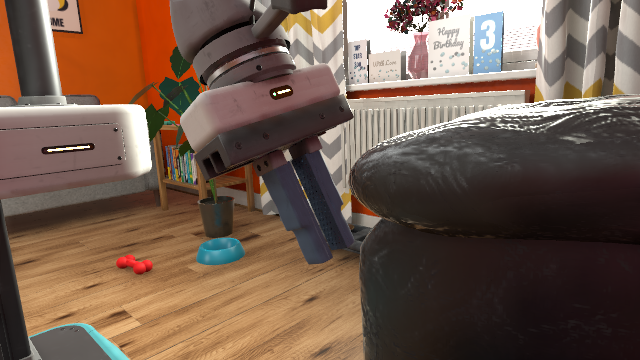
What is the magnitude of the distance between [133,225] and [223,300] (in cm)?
127.8

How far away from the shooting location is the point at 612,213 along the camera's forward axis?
1.344ft

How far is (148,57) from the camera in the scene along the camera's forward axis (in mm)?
3393

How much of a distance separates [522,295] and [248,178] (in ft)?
7.218

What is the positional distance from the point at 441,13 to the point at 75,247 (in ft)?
6.916

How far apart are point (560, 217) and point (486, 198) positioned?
7.7 centimetres

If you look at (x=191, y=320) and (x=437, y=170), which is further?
(x=191, y=320)

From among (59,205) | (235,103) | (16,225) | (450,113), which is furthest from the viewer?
(16,225)

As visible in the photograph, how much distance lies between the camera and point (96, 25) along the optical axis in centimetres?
318.4

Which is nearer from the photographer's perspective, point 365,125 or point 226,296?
point 226,296

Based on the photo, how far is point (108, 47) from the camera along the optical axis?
3.264m

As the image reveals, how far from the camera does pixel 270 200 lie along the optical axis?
2.391 meters

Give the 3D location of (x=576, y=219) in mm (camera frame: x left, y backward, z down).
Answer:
(-278, -426, 43)

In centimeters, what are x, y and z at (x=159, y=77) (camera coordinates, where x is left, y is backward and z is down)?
(135.2, -331.4, -86.3)

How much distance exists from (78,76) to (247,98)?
3.521 meters

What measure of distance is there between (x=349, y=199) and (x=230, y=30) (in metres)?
1.730

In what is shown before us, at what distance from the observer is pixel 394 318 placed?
56.9 centimetres

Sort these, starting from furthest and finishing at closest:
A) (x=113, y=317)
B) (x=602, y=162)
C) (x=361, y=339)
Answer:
(x=113, y=317)
(x=361, y=339)
(x=602, y=162)

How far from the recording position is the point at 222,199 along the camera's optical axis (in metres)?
2.222

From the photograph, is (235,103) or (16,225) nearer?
(235,103)

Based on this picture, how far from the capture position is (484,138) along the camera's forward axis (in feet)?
1.548

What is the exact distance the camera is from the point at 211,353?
3.613 ft

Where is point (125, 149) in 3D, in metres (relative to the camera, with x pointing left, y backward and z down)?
(0.229, -0.463, -0.036)
